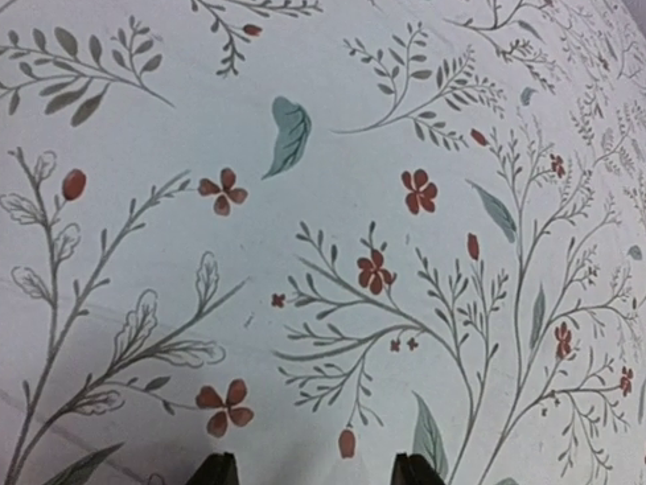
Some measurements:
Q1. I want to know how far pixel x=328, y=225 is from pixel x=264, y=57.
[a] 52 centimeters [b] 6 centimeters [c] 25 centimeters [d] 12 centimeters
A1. b

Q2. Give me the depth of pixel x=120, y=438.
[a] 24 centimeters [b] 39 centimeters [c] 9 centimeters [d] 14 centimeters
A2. c

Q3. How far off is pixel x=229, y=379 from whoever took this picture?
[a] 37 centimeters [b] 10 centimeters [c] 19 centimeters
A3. b

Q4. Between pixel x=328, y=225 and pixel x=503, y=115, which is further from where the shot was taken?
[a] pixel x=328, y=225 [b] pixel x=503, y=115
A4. b

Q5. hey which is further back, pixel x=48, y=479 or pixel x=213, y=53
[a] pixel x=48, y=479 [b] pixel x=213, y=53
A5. b

